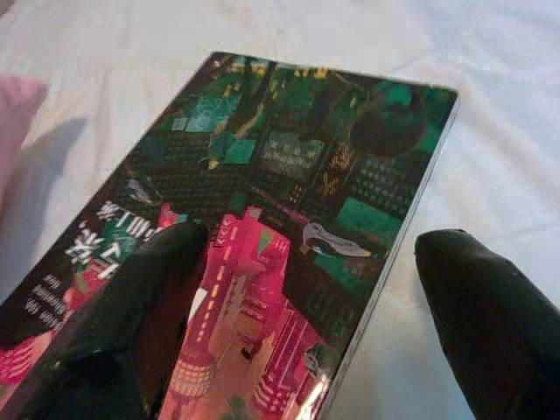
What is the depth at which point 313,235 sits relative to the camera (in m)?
0.141

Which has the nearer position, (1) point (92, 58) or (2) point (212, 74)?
(2) point (212, 74)

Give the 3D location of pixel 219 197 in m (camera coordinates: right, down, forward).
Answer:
(-0.029, -0.006, 0.167)

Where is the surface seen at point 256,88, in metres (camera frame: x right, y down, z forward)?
(-0.014, -0.069, 0.201)

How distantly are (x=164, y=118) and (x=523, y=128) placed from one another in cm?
18.3

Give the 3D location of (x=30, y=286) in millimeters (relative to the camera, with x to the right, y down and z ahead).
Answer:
(-117, 35, 167)

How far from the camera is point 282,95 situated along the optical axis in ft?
0.630

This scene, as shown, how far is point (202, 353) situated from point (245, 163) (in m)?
0.087

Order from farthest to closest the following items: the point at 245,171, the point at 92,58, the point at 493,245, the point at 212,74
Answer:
the point at 92,58
the point at 212,74
the point at 245,171
the point at 493,245

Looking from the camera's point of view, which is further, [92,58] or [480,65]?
[92,58]

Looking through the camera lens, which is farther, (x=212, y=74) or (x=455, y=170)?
(x=212, y=74)

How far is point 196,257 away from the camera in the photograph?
9.1 cm

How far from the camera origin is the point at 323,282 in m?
0.130

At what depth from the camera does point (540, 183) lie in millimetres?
137

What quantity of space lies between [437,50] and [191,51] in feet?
0.615

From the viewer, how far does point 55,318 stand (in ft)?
0.503

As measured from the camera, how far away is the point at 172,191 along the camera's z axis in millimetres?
179

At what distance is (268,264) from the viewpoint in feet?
0.459

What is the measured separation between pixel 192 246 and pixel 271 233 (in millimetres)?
61

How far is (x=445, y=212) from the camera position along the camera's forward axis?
0.467 ft

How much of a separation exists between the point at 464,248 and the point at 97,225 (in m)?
0.166

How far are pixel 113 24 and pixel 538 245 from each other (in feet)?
1.331

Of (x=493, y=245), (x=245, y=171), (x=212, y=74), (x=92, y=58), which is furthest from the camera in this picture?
(x=92, y=58)
